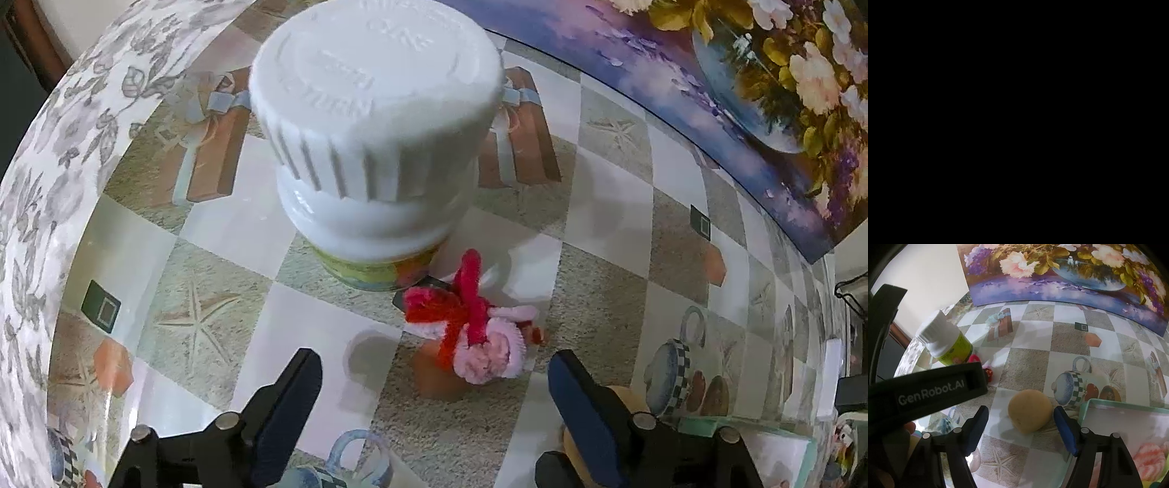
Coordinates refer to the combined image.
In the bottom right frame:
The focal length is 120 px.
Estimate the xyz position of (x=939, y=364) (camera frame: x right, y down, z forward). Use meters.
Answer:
(-0.171, -0.008, 0.211)

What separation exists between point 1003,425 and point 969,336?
19.1 centimetres

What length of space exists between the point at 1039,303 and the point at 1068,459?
0.287 m

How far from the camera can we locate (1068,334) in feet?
0.560

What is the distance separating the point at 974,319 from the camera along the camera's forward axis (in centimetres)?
26.1

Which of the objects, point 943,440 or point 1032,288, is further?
point 1032,288

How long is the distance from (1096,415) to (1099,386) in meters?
0.040

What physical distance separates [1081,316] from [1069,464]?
0.239 m

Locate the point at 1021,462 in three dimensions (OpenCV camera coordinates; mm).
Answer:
(3, 110, 99)

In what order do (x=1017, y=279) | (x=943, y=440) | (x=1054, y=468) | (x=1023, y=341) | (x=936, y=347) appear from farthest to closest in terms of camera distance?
(x=1017, y=279) → (x=1023, y=341) → (x=936, y=347) → (x=1054, y=468) → (x=943, y=440)

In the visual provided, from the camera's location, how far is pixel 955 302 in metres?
0.386

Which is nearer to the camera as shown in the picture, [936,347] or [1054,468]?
[1054,468]

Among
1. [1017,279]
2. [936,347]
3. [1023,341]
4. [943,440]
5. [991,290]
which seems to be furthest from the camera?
[991,290]

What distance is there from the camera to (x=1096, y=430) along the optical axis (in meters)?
0.094

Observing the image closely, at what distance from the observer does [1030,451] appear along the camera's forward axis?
105mm

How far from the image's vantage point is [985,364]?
178 millimetres

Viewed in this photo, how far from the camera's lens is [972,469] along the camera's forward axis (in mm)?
100

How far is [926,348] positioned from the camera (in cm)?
23.0

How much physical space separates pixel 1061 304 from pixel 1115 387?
19.6 centimetres

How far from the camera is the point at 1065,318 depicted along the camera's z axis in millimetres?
191

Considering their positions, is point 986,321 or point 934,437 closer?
point 934,437

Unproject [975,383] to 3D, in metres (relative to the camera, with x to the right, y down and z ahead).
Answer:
(-0.024, 0.009, 0.061)
